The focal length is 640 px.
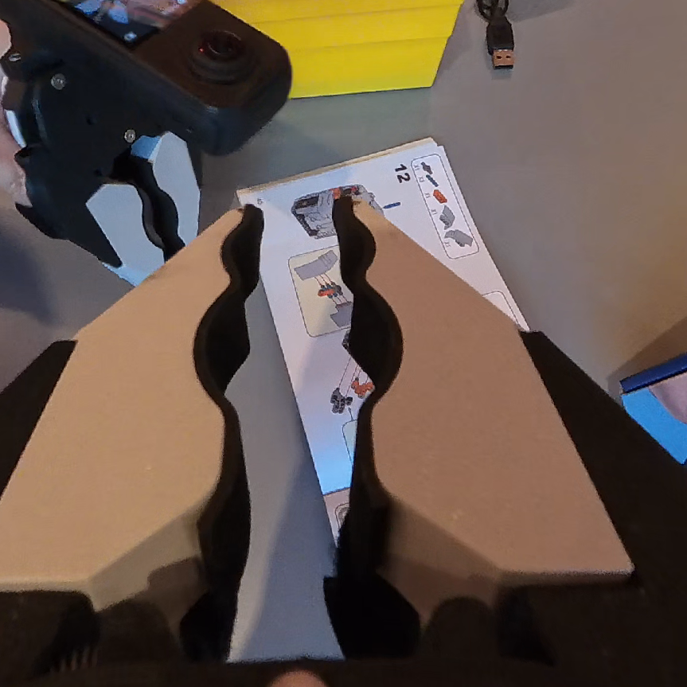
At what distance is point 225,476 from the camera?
0.076m

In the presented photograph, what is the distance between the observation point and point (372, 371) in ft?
0.345

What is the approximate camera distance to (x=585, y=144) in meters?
0.388

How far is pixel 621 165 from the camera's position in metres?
0.384

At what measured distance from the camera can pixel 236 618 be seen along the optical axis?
0.313m

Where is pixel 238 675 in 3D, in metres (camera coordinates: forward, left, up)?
(0.056, 0.009, -0.027)

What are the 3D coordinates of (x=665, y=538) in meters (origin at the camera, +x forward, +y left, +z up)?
(0.072, -0.033, -0.020)

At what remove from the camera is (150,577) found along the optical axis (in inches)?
2.71

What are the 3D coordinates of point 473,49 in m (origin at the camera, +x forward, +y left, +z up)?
(0.409, -0.085, 0.197)

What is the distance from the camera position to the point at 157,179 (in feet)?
0.946

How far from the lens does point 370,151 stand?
387mm

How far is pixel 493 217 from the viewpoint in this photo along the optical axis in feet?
1.226
